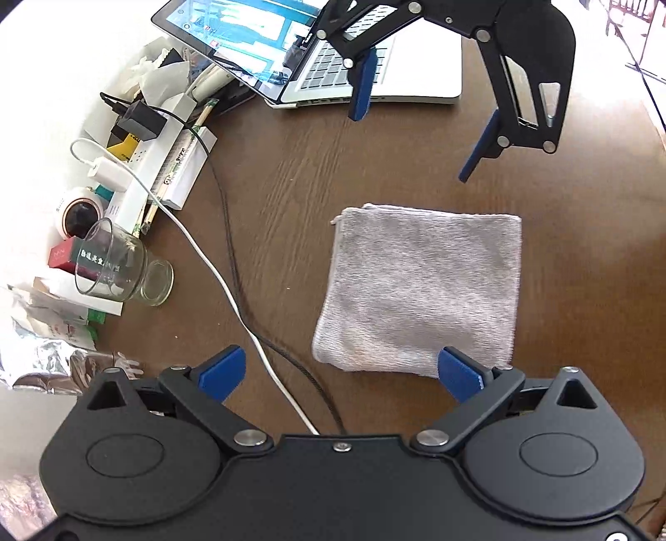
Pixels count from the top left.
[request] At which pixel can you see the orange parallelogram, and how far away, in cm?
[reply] not visible
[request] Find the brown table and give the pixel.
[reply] [271, 200]
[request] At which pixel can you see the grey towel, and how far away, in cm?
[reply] [421, 287], 23 cm
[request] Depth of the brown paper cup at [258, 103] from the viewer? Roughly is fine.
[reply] not in this picture
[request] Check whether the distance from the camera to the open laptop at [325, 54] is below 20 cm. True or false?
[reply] false
